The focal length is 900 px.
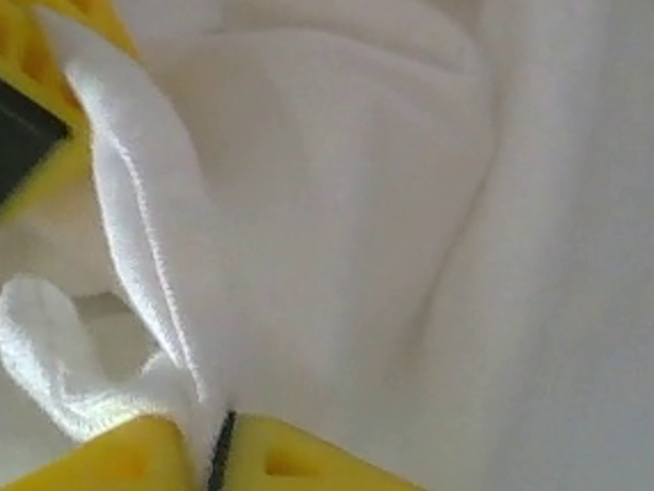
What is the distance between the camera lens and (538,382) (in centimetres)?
22.9

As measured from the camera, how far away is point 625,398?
22.5 cm

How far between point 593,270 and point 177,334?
155mm

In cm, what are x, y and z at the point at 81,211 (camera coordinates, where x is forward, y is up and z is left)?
(20.6, 0.8, 5.8)

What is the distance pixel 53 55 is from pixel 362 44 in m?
0.09

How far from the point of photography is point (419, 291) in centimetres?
22.3

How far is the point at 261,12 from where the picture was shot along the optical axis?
0.816ft

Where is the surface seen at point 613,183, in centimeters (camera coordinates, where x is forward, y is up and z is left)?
(24.0, 1.6, -7.2)

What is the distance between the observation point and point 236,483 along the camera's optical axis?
0.258 ft

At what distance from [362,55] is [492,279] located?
0.207ft

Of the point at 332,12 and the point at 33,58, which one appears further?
the point at 332,12

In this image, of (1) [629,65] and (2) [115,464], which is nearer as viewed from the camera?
(2) [115,464]

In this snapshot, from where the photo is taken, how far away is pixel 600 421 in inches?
8.81

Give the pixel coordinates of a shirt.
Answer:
(158, 199)

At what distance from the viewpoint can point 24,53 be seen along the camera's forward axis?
6.44 inches

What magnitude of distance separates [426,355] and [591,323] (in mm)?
41

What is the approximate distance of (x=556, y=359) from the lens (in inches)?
9.04
